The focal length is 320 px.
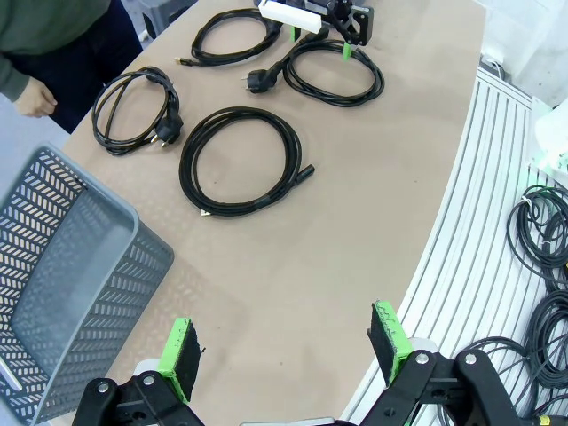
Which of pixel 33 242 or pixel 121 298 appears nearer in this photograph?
pixel 121 298

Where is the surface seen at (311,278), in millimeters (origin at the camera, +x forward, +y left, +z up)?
(393, -27, -60)

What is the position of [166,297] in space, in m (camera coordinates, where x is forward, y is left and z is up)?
(0.386, 0.159, -0.087)

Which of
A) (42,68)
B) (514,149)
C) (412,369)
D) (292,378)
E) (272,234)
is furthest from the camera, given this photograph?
(514,149)

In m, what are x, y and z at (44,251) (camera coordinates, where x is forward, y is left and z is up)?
(0.401, 0.386, -0.034)

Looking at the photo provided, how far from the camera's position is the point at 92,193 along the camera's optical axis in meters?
0.43

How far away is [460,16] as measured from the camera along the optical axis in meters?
0.55

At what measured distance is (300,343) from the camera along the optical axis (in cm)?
37.1

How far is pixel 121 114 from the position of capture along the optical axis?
0.47 meters

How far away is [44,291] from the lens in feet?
1.26

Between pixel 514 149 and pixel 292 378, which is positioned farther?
pixel 514 149

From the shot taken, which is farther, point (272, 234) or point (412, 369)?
point (272, 234)

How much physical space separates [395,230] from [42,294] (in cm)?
53.0

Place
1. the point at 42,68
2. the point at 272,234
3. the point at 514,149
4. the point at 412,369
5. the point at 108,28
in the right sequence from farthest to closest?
the point at 514,149 > the point at 108,28 > the point at 42,68 > the point at 272,234 > the point at 412,369

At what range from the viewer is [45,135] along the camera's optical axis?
4.444ft

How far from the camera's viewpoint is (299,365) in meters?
0.36

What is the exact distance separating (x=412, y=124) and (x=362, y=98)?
0.09 m

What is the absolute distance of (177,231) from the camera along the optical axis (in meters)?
0.41

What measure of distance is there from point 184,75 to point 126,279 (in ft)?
1.21

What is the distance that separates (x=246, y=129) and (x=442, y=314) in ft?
1.54

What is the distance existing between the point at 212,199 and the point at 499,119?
71.0 centimetres

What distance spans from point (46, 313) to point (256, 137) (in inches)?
16.50

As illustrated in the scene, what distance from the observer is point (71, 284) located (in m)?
0.39
